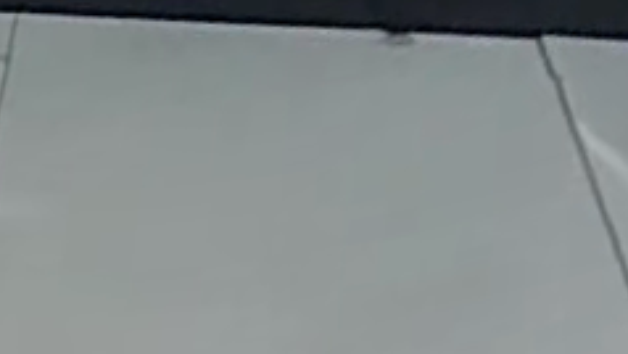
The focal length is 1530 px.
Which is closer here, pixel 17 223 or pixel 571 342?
pixel 571 342

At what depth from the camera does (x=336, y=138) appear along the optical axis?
170.2 cm

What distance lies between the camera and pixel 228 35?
1.65m

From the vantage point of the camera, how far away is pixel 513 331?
1.40 meters

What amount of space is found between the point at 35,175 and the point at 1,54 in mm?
175

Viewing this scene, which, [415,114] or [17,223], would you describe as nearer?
[17,223]

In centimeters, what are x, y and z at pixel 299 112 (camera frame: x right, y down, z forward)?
(-1.6, -7.2, 169.6)

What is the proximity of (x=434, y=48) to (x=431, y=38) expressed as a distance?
12 millimetres

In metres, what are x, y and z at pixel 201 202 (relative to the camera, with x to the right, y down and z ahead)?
(-0.120, 0.027, 1.631)

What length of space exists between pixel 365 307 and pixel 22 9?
0.51 metres

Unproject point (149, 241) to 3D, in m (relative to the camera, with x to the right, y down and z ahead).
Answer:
(-0.173, 0.068, 1.606)

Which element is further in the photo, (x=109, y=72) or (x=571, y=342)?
(x=109, y=72)

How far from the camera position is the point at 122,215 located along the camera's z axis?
5.233 feet

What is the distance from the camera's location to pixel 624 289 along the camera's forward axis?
1361 mm

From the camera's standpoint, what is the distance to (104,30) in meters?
1.60

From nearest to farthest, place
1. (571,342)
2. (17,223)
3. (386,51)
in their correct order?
(571,342)
(17,223)
(386,51)

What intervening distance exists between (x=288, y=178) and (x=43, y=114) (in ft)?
0.96

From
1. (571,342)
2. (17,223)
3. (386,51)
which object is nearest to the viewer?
(571,342)

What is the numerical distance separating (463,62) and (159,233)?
1.395ft

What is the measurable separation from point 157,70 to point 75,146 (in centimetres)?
12.4

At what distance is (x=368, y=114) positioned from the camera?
1729 mm

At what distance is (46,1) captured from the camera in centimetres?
161.6

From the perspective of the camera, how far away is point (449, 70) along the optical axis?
1775 millimetres
